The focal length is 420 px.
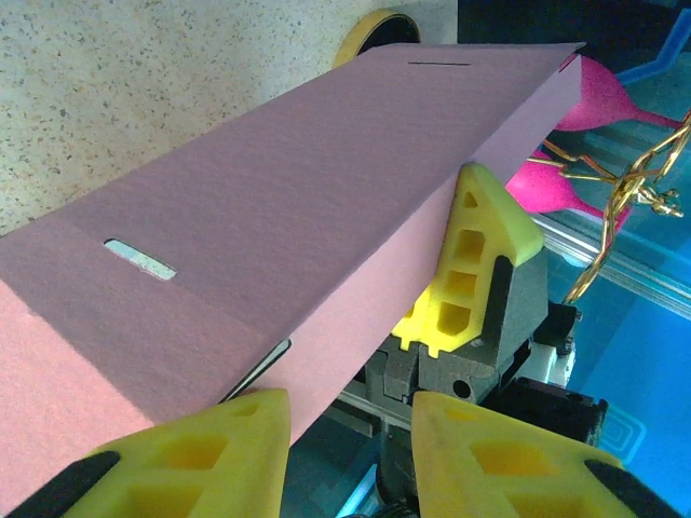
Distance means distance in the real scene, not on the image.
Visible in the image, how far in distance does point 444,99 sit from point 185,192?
0.378ft

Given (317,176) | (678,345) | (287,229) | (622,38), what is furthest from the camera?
(678,345)

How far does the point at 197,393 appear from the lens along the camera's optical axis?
83 mm

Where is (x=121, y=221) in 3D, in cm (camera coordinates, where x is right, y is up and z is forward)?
(-7.0, 1.2, 13.1)

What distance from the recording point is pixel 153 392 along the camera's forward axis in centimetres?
8.4

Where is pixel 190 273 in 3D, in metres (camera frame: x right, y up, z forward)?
(-0.040, -0.004, 0.109)

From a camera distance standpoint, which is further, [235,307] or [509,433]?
[235,307]

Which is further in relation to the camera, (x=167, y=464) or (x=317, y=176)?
(x=317, y=176)

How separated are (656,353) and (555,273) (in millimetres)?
204

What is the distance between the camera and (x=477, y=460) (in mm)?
69

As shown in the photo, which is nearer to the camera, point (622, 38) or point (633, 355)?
point (622, 38)

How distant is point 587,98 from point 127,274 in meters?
0.492

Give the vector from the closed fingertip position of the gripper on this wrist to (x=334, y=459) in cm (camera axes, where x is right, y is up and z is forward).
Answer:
(-2.1, -32.2, 64.9)

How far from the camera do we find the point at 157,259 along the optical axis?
0.115 m

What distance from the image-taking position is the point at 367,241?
0.113 meters

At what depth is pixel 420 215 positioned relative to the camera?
0.409 feet

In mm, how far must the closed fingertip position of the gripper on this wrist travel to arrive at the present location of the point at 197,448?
34

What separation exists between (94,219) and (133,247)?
26 mm

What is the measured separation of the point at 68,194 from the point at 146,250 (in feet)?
0.717

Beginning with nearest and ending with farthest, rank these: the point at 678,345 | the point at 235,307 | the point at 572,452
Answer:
1. the point at 572,452
2. the point at 235,307
3. the point at 678,345

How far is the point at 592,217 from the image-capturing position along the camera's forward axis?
72.0 cm

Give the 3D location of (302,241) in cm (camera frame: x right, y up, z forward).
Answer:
(-1.2, 0.5, 11.5)

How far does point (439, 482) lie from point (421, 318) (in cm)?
7.5

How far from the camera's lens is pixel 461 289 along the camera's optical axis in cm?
13.4

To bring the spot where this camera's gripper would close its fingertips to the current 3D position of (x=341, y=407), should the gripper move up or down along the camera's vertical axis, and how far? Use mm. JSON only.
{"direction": "down", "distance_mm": 25}

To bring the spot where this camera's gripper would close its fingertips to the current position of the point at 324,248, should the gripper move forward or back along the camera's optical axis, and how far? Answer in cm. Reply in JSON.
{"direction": "forward", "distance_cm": 1.9}

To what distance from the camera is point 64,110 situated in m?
0.258
